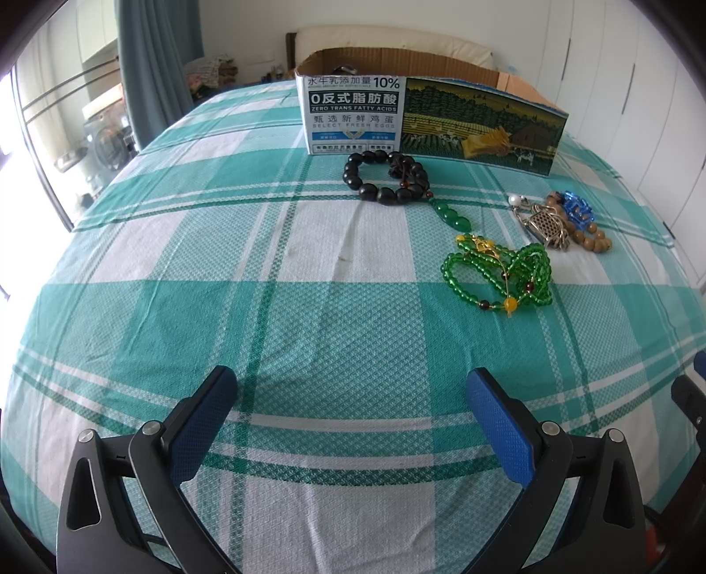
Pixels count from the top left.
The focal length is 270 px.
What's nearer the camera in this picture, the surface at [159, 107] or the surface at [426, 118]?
The surface at [426, 118].

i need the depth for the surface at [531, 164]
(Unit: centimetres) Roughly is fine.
22 cm.

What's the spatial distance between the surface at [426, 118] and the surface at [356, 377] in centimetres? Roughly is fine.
22 cm.

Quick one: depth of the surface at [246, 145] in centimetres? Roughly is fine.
26 cm.

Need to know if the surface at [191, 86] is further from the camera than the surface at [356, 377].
Yes.

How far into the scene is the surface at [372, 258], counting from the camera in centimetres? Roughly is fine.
15 cm.

